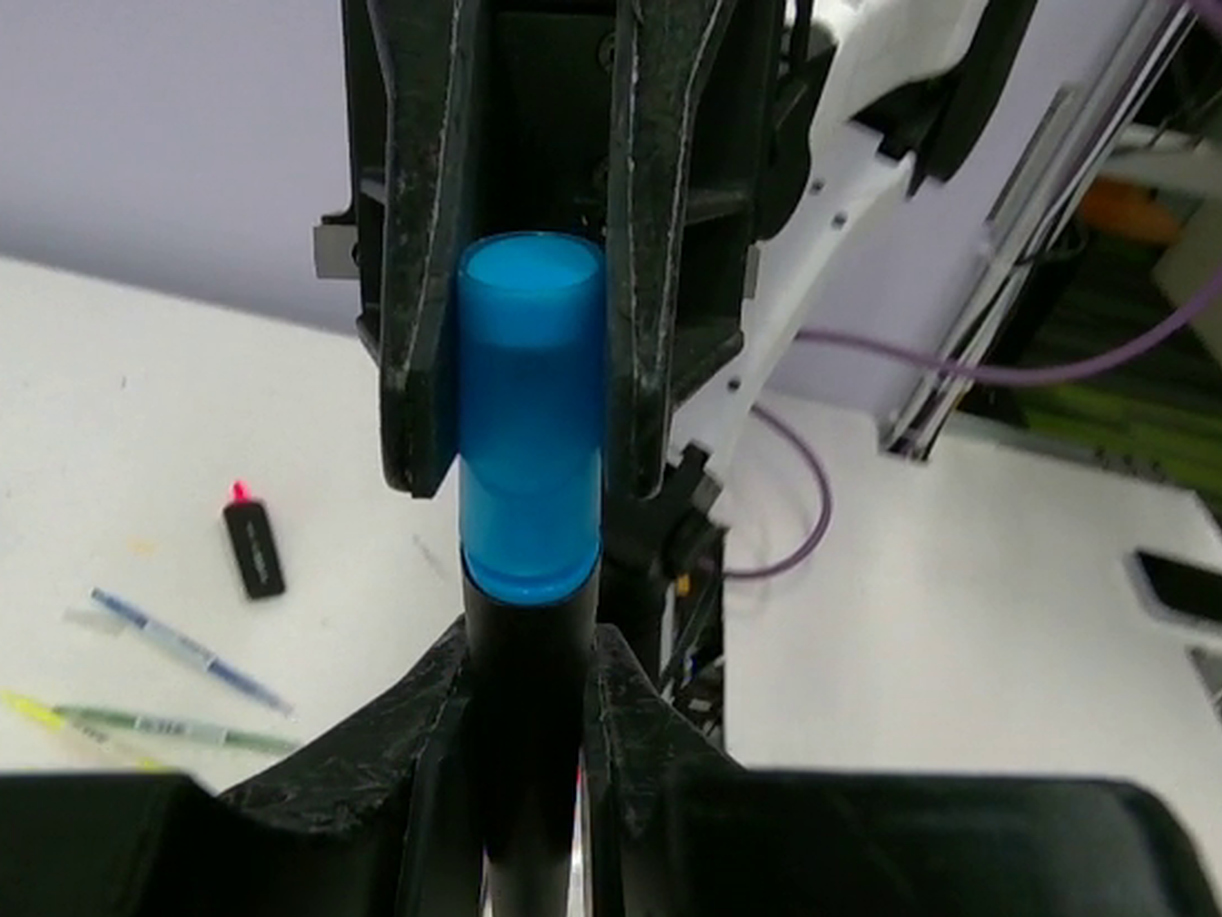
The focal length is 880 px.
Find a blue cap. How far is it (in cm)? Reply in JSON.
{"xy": [530, 288], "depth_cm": 8.1}
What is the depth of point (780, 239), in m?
0.456
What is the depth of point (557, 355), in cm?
8.4
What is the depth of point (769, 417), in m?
0.768
